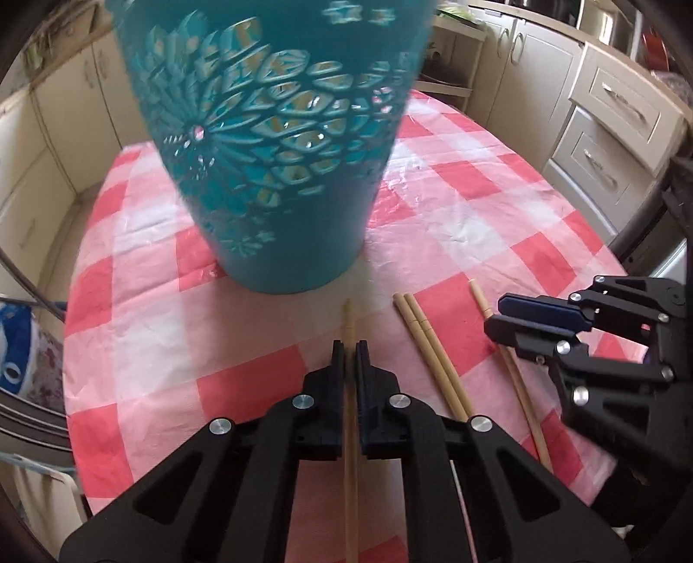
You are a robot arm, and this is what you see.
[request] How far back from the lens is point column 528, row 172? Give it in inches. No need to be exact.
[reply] Approximately 11 in.
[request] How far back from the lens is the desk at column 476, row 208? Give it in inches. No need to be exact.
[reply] Approximately 9 in.
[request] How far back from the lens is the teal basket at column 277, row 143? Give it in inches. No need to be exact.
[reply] Approximately 3 in.
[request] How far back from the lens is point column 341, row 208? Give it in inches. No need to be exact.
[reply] Approximately 4 in.
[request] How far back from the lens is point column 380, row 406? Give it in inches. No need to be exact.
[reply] Approximately 3 in.
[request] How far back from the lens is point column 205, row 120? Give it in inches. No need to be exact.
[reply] Approximately 2 in.
